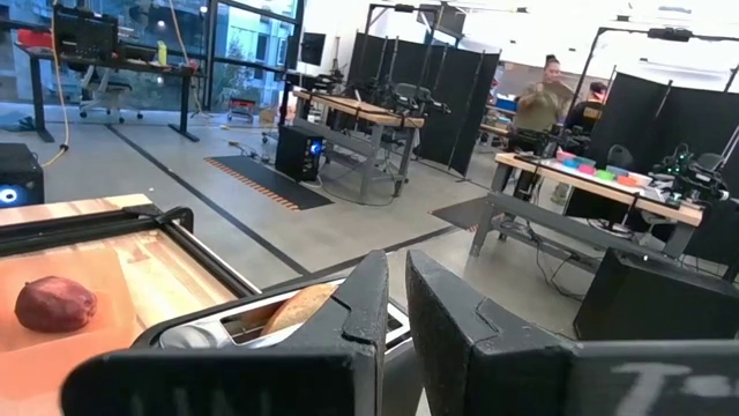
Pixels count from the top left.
Which way should I jog the tool to line it up with the bagel slice at [303, 306], left or right?
A: right
B: left
B
What's the approach distance from the fingertips to the bagel slice at [303, 306]?
A: 6.5 inches
B: 4.6 inches
A
